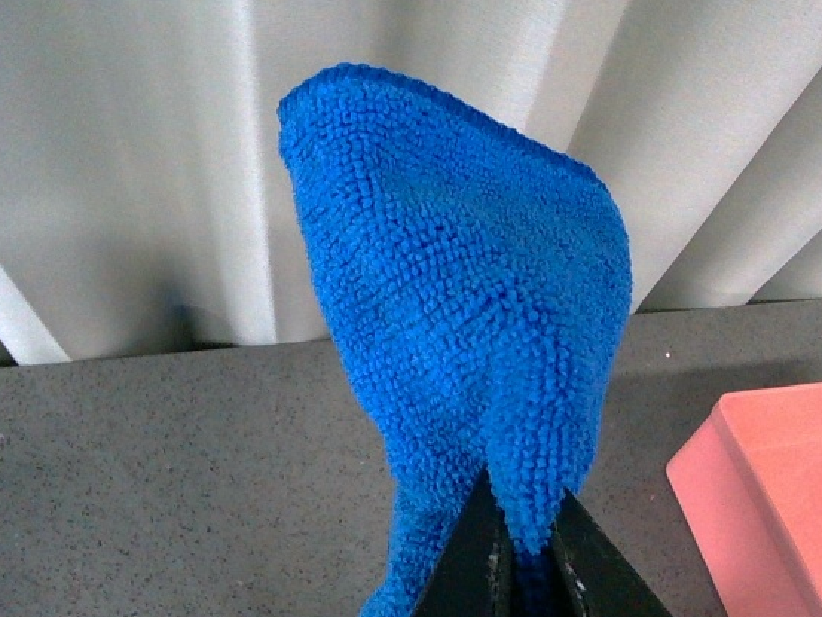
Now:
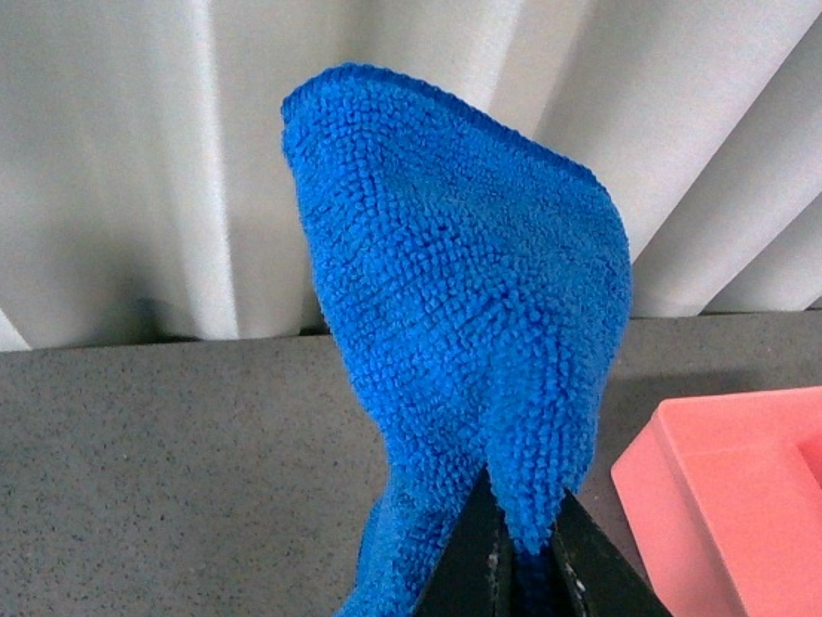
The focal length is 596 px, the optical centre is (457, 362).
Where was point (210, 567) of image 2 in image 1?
[259, 579]
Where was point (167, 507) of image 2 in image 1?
[212, 519]
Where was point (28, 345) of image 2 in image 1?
[68, 356]
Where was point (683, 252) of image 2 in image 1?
[732, 238]
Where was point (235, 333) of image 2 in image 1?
[274, 338]
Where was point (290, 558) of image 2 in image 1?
[340, 568]
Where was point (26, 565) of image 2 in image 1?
[74, 581]
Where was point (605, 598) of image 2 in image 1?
on the gripper
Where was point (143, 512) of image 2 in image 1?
[189, 524]
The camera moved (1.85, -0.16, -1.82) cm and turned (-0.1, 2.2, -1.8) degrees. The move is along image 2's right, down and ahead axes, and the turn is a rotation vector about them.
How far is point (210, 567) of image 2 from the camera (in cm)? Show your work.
Same point in image 1: (259, 579)
Lens distortion: small
Corrected for the turn = (259, 579) rotated by (0.1, -2.2, 1.8) degrees = (227, 574)
Disparity in x = 227 - 210 = 17 px
Pixels from centre = 227 - 457 = -230 px
Depth = (focal length · move right - pixels from centre · move ahead) / disparity = (596 · 1.85 - (-230) · (-1.82)) / 17 = (1102.6 - 418.6) / 17 = 684 / 17 = 40.2 cm
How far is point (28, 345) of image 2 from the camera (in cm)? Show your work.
Same point in image 1: (68, 356)
Lens distortion: small
Corrected for the turn = (68, 356) rotated by (0.1, -2.2, 1.8) degrees = (35, 342)
Disparity in x = 35 - 28 = 7 px, too small to triangulate
Depth ≈ 45.6 cm
